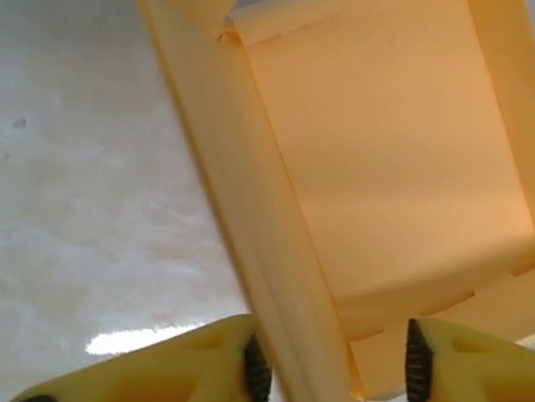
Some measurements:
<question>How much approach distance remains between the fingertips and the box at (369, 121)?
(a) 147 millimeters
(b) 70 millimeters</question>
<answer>(a)</answer>
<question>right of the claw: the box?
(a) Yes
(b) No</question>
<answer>(a)</answer>
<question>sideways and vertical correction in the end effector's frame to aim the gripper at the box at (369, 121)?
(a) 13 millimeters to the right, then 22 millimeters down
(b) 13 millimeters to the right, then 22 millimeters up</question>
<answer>(a)</answer>
